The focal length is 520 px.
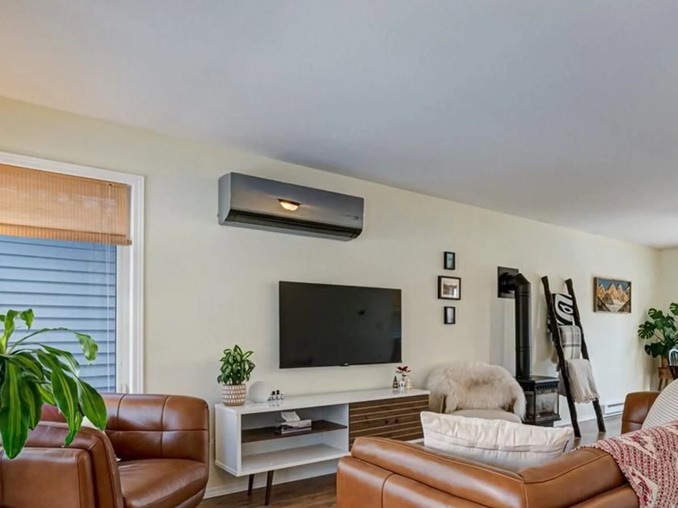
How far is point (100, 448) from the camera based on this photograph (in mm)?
2126

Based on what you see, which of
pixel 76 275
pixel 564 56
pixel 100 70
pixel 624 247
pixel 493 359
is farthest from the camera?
pixel 624 247

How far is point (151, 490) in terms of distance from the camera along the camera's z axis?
2388 millimetres

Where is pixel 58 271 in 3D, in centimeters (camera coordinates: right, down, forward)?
(-161, 15, 350)

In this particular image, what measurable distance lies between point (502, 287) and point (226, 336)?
9.59 feet

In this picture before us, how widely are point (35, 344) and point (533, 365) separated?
4.51 m

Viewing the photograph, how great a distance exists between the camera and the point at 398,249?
4.61m

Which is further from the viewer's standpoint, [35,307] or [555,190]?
[555,190]

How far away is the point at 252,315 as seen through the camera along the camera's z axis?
12.7 ft

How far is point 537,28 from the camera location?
2.19 metres

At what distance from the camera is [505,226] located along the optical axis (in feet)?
17.7

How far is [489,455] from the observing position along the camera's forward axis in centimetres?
152

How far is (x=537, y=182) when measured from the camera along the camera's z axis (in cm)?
425

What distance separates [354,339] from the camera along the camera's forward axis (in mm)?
4160

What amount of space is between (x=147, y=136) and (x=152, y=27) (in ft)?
4.34

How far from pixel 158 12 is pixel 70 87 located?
1.01 metres

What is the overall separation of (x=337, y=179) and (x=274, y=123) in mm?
1021

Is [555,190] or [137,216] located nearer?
[137,216]

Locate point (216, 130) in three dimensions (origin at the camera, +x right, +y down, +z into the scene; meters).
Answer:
(-0.71, -0.73, 3.63)

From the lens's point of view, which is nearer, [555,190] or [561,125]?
[561,125]

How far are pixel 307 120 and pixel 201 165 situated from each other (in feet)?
2.96

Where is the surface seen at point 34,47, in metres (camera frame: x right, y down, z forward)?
(-1.28, -0.86, 2.76)

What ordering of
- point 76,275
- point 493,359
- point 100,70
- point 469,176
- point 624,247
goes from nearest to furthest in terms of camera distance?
point 100,70 < point 76,275 < point 469,176 < point 493,359 < point 624,247
